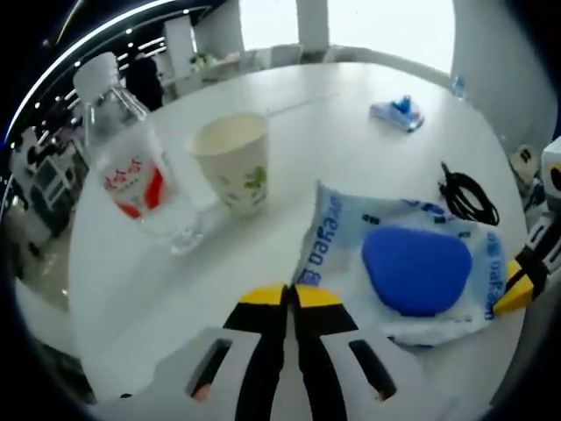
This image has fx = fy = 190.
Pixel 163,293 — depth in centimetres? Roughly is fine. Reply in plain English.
In camera coordinates, pixel 163,293 has a depth of 12 cm.
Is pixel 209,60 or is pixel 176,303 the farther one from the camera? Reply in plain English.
Between pixel 209,60 and pixel 176,303, the more distant from the lens is pixel 209,60.
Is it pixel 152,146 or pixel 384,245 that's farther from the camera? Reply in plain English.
In this photo, of pixel 152,146 and pixel 384,245, the more distant one is pixel 384,245.
